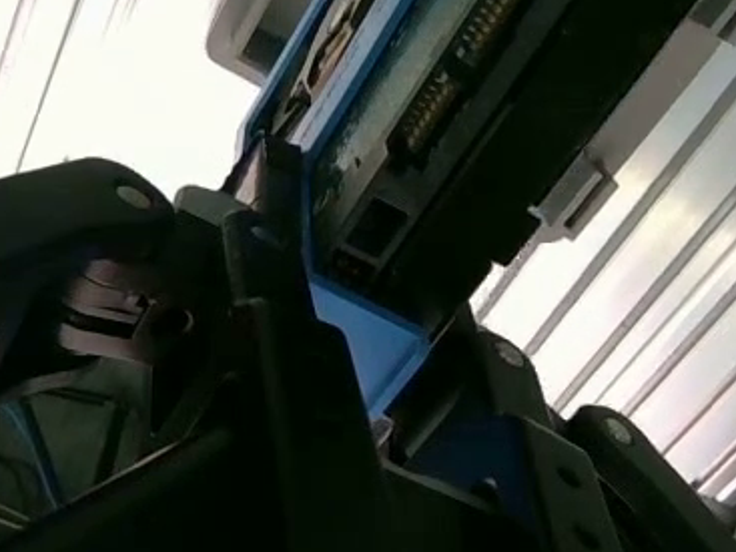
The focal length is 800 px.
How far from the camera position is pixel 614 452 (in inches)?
4.82

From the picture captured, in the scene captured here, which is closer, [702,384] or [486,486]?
[486,486]

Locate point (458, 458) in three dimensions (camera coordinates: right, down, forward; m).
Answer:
(0.013, 0.027, 0.118)

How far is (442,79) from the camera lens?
0.122m

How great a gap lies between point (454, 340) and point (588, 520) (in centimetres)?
4.8

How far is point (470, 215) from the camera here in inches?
5.00

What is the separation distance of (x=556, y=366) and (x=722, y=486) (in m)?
0.159

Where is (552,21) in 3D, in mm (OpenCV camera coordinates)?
(26, -36, 114)

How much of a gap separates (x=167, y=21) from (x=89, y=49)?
0.040 meters

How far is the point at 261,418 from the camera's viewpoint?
8.4cm

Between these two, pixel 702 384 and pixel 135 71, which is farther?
pixel 702 384

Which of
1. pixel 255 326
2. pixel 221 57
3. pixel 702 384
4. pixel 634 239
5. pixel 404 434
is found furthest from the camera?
pixel 702 384

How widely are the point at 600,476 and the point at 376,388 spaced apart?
38mm

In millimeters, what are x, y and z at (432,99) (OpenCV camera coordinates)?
(10, -27, 124)

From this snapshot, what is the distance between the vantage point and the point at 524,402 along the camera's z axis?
0.123 meters

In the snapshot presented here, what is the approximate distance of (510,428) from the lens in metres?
0.109

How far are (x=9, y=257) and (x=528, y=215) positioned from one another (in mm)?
77

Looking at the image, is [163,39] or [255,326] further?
[163,39]

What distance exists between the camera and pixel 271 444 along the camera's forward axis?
80 millimetres

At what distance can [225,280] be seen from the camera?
0.364ft

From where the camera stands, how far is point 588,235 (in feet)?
1.434

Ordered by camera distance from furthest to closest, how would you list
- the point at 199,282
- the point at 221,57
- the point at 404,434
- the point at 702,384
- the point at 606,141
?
the point at 702,384, the point at 606,141, the point at 221,57, the point at 404,434, the point at 199,282

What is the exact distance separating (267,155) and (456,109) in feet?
0.153
